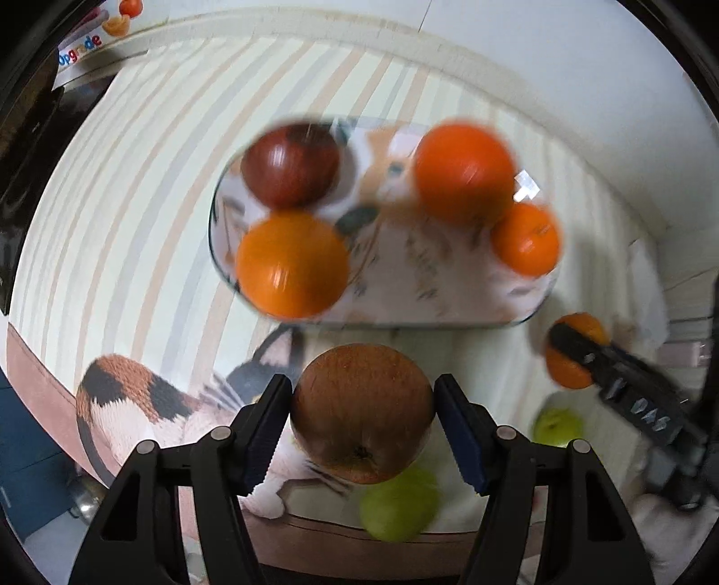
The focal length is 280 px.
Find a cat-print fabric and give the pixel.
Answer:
(130, 399)

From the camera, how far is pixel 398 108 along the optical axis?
0.218 metres

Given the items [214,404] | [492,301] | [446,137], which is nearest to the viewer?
[446,137]

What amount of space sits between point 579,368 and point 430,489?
0.125 meters

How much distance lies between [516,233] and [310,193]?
0.452ft

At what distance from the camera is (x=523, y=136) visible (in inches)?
9.53

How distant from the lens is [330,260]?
0.136 metres

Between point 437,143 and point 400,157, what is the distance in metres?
0.060

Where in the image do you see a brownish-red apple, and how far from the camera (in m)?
(362, 412), 0.087 m

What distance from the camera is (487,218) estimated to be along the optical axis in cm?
15.6

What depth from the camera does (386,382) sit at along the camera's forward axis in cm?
9.6

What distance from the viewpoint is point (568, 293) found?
0.225 meters

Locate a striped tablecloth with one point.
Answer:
(135,180)

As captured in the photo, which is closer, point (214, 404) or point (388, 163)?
point (214, 404)

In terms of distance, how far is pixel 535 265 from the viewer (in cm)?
16.8

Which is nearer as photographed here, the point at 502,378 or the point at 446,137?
the point at 446,137

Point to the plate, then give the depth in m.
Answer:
[449, 306], 0.185 m

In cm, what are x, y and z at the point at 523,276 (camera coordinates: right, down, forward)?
(12.3, -2.2, 18.3)

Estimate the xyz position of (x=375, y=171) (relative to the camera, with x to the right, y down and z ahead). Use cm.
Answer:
(1.1, -10.4, 19.7)

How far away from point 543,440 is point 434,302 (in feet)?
0.521

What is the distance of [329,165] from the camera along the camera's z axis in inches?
5.73
